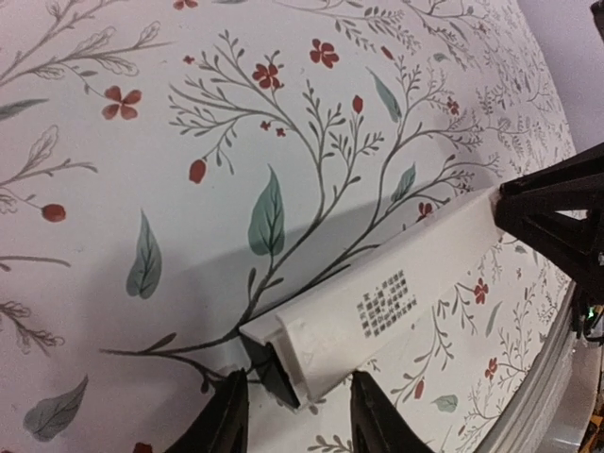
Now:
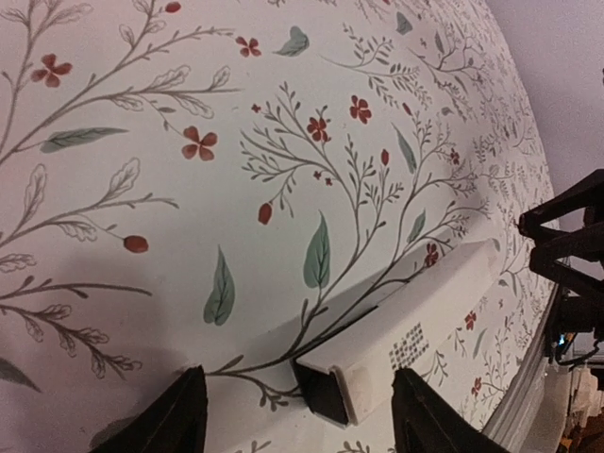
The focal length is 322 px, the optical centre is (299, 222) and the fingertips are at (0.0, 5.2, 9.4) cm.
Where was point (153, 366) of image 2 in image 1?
[75, 342]
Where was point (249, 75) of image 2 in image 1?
[182, 28]
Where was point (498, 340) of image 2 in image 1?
[517, 314]
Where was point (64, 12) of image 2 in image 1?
out of view
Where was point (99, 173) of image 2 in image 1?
[20, 144]
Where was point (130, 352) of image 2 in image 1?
[52, 327]
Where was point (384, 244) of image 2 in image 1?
[359, 203]
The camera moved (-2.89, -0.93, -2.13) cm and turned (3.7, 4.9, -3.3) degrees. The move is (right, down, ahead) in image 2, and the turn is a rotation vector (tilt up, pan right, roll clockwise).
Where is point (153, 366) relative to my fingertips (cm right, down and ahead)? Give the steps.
Same point in image 1: (75, 342)
Lens distortion: too large to triangulate
Depth by eye ≈ 9.0 cm
Right of the camera ≈ -4.7 cm
Down from the camera ≈ 4.7 cm
Offset = (right, down, depth) - fingertips = (-4.7, 4.7, 9.0) - (0.0, 5.2, 9.4) = (-4.7, -0.5, -0.4) cm
Would the fingertips close on that exact spot? maybe
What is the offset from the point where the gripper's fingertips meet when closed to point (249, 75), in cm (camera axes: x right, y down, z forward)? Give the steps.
Same point in image 1: (182, 28)
Lens distortion: too large to triangulate
Depth by eye ≈ 12.6 cm
Right of the camera ≈ -2.1 cm
Down from the camera ≈ -6.2 cm
Offset = (right, down, depth) - fingertips = (-2.1, -6.2, 12.6) - (0.0, 5.2, 9.4) = (-2.1, -11.4, 3.2) cm
Would the fingertips close on that exact spot? no
